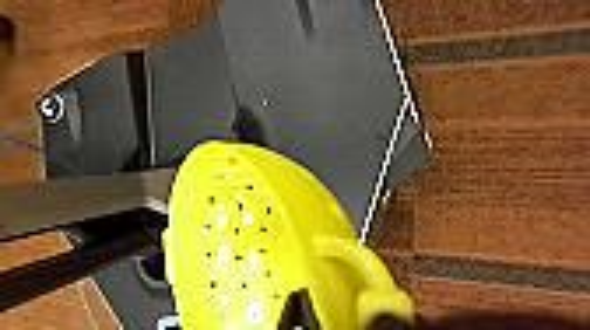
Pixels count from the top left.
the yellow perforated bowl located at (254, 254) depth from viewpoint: 18.9 centimeters
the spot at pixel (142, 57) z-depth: 58.5 centimeters
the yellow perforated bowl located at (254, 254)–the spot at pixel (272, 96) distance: 30.3 centimeters
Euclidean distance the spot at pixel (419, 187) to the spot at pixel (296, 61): 29.6 centimeters
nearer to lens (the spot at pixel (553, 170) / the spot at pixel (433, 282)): the spot at pixel (553, 170)
